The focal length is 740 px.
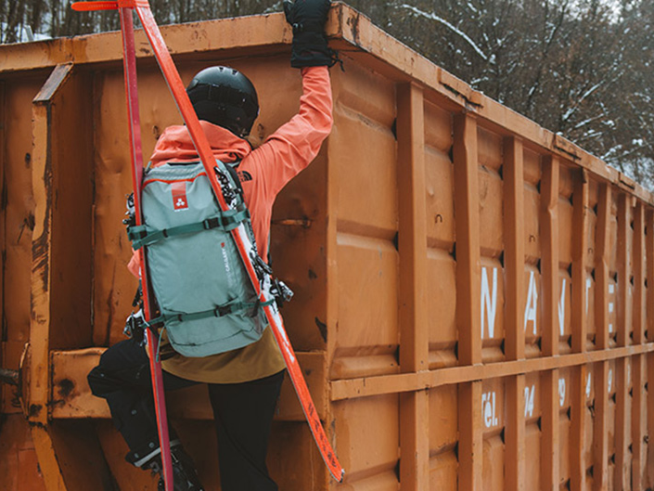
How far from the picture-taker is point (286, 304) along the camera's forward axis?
8.81 feet

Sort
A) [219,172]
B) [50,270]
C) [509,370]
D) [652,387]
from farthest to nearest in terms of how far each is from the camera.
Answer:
[652,387]
[509,370]
[50,270]
[219,172]

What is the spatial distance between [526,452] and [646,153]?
2148cm

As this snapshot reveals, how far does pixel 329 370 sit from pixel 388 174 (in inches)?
35.8

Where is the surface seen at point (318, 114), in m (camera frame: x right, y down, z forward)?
(-0.03, -0.45, 2.57)

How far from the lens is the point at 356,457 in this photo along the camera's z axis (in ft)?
9.15

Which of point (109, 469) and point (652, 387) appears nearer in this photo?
point (109, 469)

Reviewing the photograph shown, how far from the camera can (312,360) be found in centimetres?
258

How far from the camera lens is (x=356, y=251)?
284 centimetres

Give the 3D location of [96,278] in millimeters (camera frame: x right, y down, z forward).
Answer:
(-905, 131, 2931)

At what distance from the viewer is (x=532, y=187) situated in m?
4.52

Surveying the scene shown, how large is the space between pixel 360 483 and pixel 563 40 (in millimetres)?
16488

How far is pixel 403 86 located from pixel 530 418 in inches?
88.5

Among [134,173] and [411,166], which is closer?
[134,173]

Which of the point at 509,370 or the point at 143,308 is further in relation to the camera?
the point at 509,370

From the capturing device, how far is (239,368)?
2360mm

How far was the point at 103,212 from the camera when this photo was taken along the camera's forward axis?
116 inches

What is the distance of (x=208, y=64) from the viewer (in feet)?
9.20

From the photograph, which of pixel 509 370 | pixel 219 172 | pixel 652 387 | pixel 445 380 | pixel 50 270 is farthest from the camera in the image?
pixel 652 387

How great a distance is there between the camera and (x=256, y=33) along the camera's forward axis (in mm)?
2647

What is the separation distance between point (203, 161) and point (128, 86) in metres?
0.35

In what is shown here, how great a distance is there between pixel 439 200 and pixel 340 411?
122 cm

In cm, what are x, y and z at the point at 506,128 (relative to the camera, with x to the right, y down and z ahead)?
(95, -62, 392)
